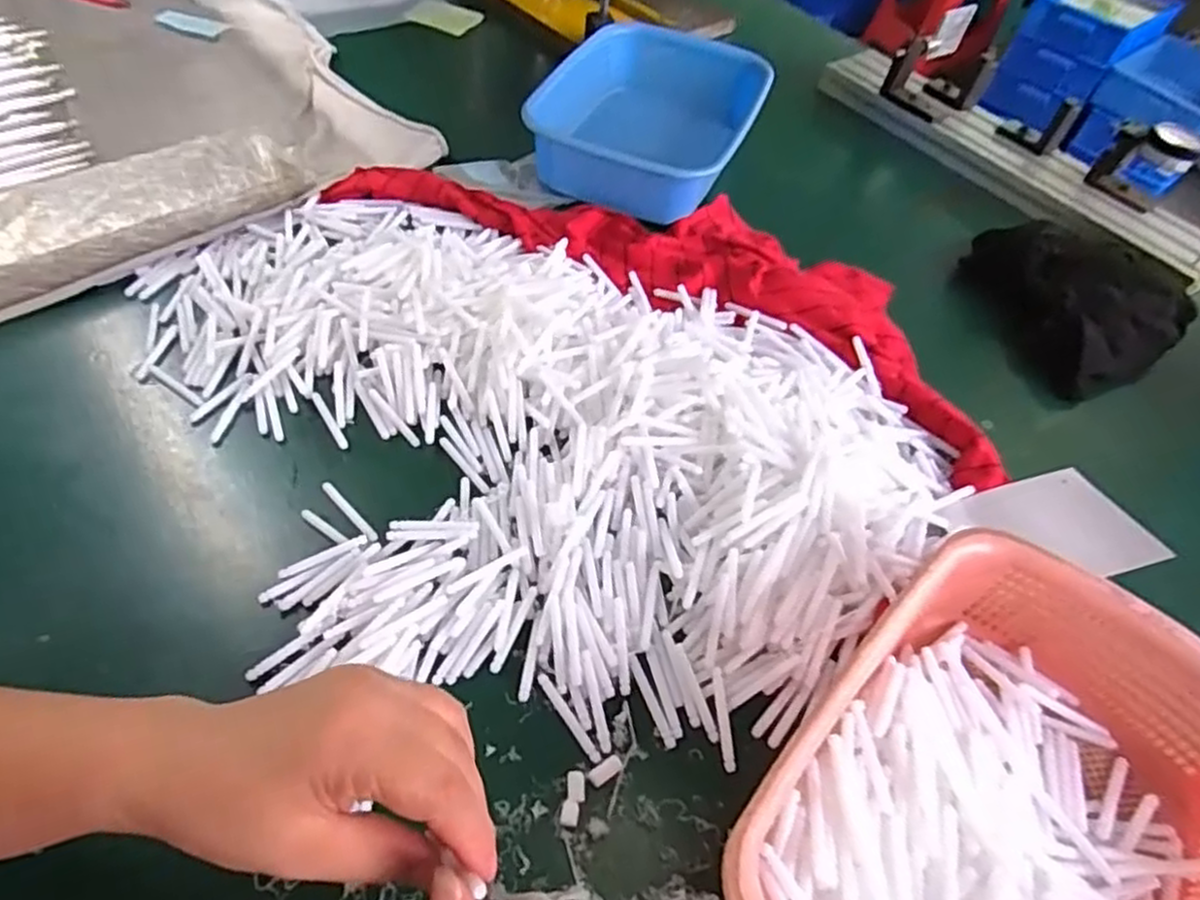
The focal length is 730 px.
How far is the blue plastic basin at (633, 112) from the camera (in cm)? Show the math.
Opposite edges: (531, 93), (735, 155)
Real size ≈ 22.9 cm
Size in pixels = sqrt((735 - 531)^2 + (155 - 93)^2) = 213 px
Distance = focal length * real size / size in pixels = 730 * 22.9 / 213 = 78.5 cm
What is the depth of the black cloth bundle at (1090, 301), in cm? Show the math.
Opposite edges: (985, 230), (1131, 384)
Real size ≈ 19.9 cm
Size in pixels = sqrt((1131 - 985)^2 + (384 - 230)^2) = 212 px
Distance = focal length * real size / size in pixels = 730 * 19.9 / 212 = 68.5 cm
